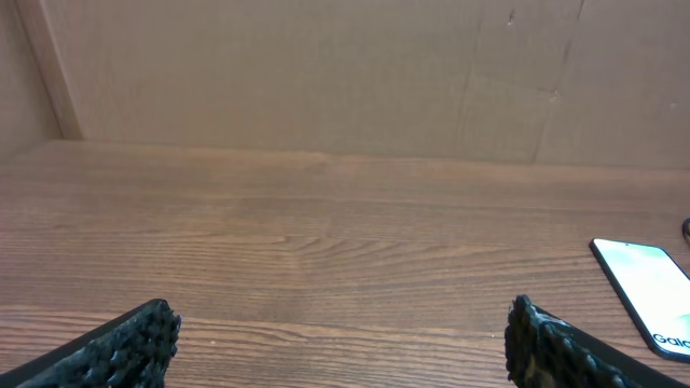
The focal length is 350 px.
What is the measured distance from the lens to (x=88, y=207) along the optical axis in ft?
1.469

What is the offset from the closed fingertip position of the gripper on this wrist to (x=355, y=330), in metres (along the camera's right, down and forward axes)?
(0.009, 0.082, 0.202)

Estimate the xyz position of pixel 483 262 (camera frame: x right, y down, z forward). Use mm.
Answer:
(149, 74, 380)

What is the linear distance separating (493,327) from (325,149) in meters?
0.421

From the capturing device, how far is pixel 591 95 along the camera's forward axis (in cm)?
57.0

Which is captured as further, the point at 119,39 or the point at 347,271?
the point at 119,39

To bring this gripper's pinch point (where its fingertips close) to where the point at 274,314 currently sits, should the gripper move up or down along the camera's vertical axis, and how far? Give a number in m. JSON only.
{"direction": "down", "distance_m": 0.072}

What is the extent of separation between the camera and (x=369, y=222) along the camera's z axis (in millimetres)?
439

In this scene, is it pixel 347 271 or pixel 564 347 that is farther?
pixel 347 271

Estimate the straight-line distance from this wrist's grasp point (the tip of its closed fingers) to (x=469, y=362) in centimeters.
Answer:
22.6

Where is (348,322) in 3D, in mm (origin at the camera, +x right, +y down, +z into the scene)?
(2, 111, 304)

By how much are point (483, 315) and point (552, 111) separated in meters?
0.431

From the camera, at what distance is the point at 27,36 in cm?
56.5

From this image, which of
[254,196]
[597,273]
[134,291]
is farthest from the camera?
[254,196]

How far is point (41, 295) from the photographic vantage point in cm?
31.7

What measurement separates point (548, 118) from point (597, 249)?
0.924 feet

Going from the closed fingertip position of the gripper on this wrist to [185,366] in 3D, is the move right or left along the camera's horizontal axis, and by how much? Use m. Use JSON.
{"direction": "left", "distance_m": 0.119}

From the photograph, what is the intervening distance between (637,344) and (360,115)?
1.521 ft

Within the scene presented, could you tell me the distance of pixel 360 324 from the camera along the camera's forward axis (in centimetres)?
30.2

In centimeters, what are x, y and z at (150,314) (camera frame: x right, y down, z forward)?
(-4.8, 2.9, 8.4)

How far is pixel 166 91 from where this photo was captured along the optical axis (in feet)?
1.958

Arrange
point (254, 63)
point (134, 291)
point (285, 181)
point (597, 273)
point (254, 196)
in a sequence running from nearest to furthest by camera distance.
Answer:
1. point (134, 291)
2. point (597, 273)
3. point (254, 196)
4. point (285, 181)
5. point (254, 63)

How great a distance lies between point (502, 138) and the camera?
61.3 cm

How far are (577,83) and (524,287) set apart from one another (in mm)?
399

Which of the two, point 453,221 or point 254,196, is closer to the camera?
point 453,221

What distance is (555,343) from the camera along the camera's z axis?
0.077 meters

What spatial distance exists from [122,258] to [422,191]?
1.262ft
